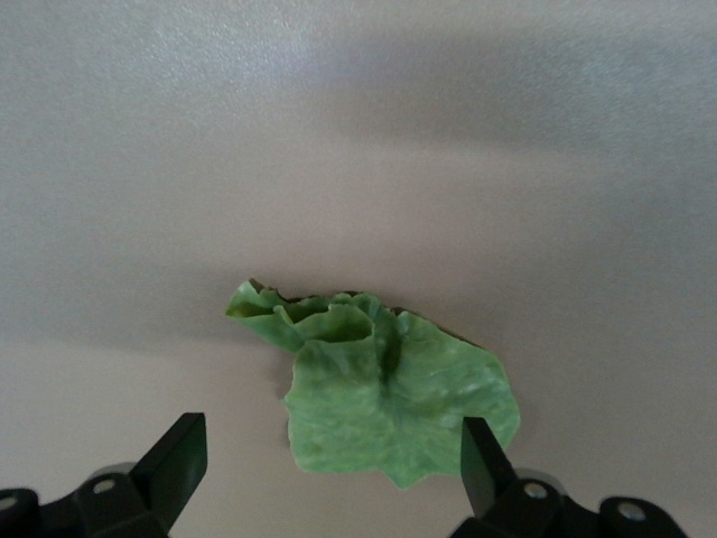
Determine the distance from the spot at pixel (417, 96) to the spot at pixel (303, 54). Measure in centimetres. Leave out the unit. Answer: 4.2
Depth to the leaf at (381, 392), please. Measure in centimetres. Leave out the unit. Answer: 19.7
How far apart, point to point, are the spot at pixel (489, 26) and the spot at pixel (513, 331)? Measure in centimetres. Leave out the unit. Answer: 12.2
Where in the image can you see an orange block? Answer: can't see any orange block
